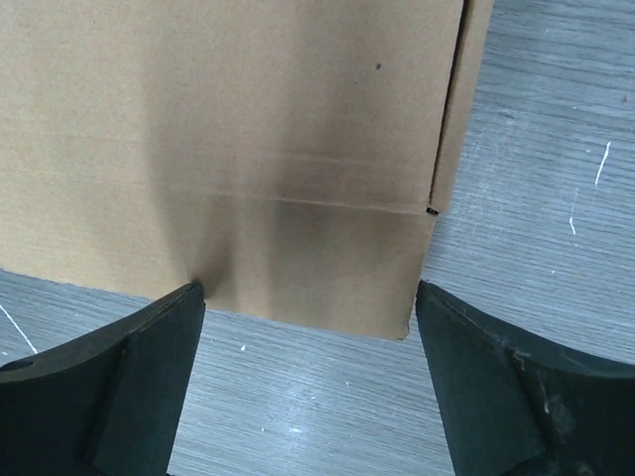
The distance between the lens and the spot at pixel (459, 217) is 6.7 in.
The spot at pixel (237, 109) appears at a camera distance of 5.0 in.
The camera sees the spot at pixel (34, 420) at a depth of 2.4 in.
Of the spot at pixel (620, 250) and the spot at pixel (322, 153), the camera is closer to the spot at pixel (322, 153).
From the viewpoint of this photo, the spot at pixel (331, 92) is 4.7 in away.
